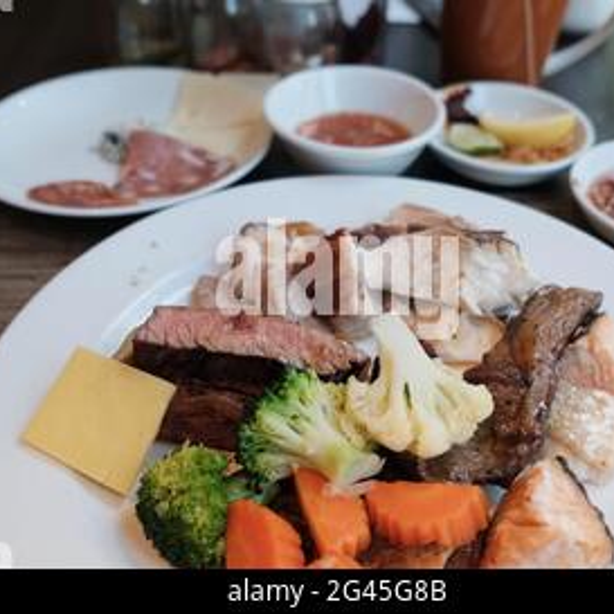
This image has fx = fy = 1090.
In this picture, how far from the camera is the plate of food at column 363, row 401? Measure in m. Use a full sentence. The plate of food at column 363, row 401 appears at a camera distance of 0.342 metres.
Pick the nearer of the sliced roast beef at column 228, row 365 and the surface at column 194, row 264. Use a full sentence. Of the two, the sliced roast beef at column 228, row 365 and the surface at column 194, row 264, the one nearest the camera is the sliced roast beef at column 228, row 365.
Tell me the distance from the camera to the grilled meat slice at column 237, row 342. Measure in m. Use a full sentence. From the lens, the grilled meat slice at column 237, row 342 is about 0.365 metres away.
please estimate depth for the yellow cheese slice at column 100, row 419
Measure in m. Use a full sentence. The scene depth at the yellow cheese slice at column 100, row 419 is 0.353 metres.
Which is closest to the camera between the surface at column 309, row 210 and the surface at column 154, row 428? Use a full sentence. Between the surface at column 154, row 428 and the surface at column 309, row 210, the nearer to the camera turns out to be the surface at column 154, row 428.
Along the viewing direction, how far away is the surface at column 120, row 84? Measure in m. Use a full sentence. From the viewpoint of this photo, the surface at column 120, row 84 is 0.557 metres away.
